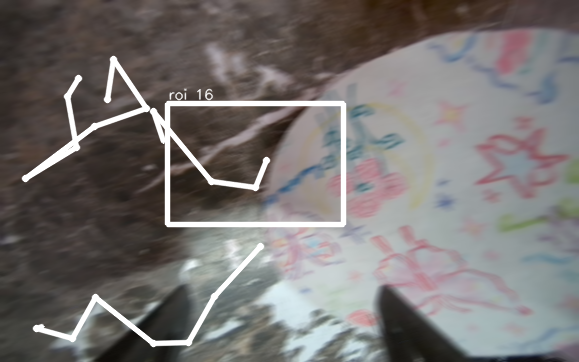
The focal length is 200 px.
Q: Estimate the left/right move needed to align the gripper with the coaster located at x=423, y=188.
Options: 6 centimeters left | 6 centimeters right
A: 6 centimeters right
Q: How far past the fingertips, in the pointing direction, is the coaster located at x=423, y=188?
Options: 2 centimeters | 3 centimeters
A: 2 centimeters
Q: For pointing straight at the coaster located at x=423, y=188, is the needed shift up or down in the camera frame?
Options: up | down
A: up
